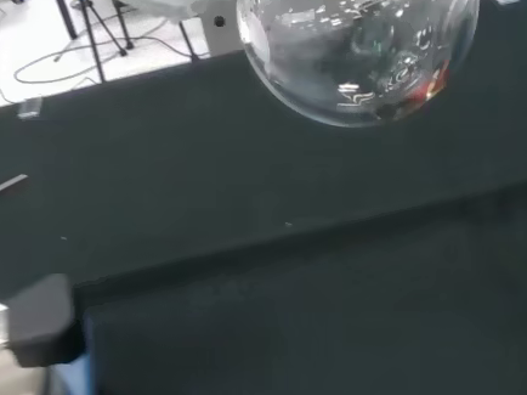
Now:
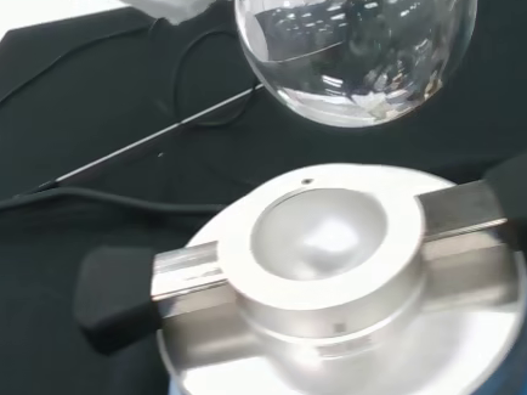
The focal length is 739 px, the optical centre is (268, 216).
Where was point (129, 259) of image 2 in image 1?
out of view
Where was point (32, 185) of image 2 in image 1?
out of view
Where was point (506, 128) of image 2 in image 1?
[151, 239]
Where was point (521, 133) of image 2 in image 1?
[162, 243]
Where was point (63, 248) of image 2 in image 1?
out of view
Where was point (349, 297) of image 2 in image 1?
out of view
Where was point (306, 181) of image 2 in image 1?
out of view
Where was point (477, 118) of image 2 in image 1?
[130, 232]
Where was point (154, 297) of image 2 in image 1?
out of view
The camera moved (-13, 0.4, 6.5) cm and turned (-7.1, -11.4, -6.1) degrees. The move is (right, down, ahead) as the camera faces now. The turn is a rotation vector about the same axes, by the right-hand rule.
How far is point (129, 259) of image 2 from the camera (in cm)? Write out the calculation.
Same point in image 1: out of view, so can't triangulate
Depth by eye ≈ 29.2 cm
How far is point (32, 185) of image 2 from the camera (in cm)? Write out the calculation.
Same point in image 1: out of view, so can't triangulate
Depth by eye ≈ 56.6 cm
